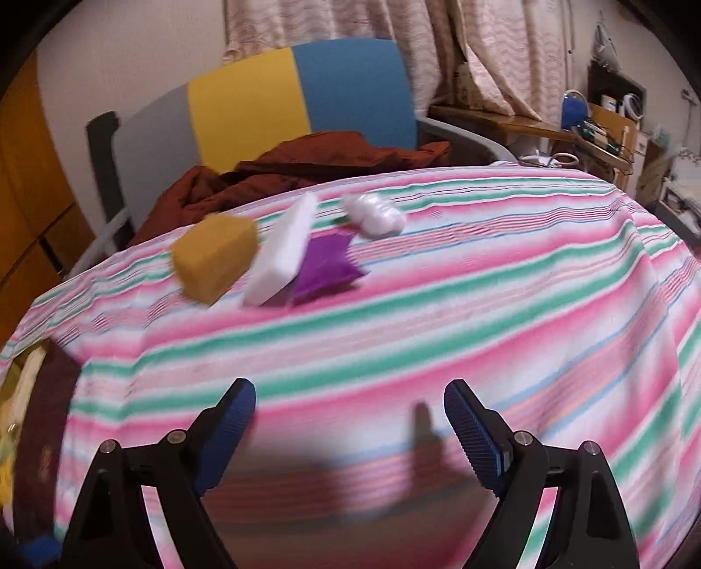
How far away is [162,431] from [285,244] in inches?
6.04

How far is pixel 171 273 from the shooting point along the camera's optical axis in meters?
0.263

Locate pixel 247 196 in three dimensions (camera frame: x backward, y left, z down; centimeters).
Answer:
(-43.3, 18.2, -19.9)

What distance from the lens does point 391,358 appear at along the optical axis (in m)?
0.158

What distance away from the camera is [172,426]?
0.134 m

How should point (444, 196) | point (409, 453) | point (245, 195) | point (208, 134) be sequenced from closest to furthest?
point (409, 453)
point (444, 196)
point (245, 195)
point (208, 134)

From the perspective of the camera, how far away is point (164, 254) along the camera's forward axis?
0.296 m

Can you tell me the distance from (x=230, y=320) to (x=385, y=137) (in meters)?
0.848

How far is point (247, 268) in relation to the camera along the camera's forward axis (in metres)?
0.231

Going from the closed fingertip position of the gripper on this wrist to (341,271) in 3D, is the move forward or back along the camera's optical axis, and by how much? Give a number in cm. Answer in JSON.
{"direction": "forward", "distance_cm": 6.0}

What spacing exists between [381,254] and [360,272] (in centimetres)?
4.7

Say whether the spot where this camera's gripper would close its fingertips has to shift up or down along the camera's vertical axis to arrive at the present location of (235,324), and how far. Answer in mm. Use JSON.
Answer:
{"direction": "up", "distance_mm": 23}

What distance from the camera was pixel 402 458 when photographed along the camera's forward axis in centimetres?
11.5

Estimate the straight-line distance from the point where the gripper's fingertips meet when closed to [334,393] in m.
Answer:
0.022

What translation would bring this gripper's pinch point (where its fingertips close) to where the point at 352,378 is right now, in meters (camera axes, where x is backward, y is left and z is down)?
(-0.022, -0.001, 0.005)

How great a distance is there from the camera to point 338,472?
0.114m

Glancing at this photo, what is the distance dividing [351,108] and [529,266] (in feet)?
2.636

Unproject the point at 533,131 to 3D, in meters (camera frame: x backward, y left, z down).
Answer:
(-0.620, -0.645, -0.612)

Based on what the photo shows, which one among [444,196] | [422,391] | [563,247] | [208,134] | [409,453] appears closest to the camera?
[409,453]

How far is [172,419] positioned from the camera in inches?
5.43

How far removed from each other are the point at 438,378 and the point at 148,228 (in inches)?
23.52

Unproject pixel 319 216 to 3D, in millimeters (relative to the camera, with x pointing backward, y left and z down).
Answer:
(-289, 32, -101)

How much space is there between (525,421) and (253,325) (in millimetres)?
187

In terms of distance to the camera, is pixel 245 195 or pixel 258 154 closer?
pixel 245 195

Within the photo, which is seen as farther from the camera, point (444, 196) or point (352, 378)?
point (444, 196)

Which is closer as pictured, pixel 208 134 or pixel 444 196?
pixel 444 196

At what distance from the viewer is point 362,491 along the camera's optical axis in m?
0.106
